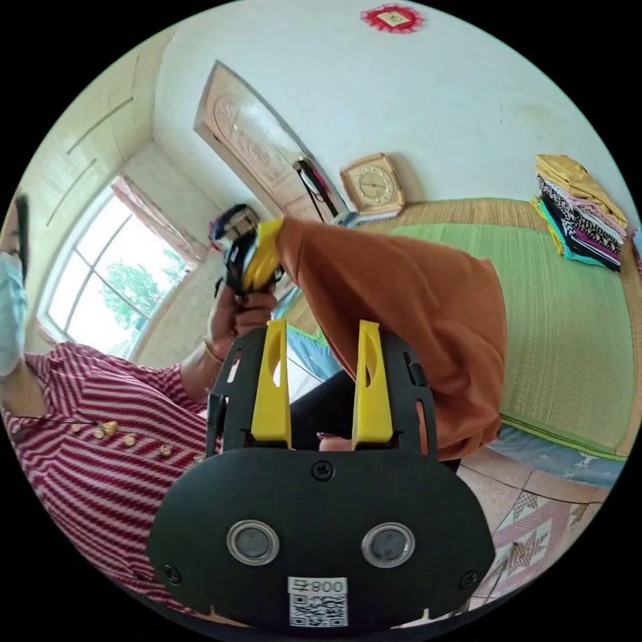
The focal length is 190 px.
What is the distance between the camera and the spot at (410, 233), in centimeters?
approx. 60.1 cm
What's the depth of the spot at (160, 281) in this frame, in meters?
approx. 1.766 m
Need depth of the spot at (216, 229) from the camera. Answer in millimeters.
approx. 1434 mm
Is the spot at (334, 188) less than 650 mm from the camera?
no
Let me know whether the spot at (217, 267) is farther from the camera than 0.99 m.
yes
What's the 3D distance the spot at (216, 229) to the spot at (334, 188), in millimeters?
approx. 1147 mm
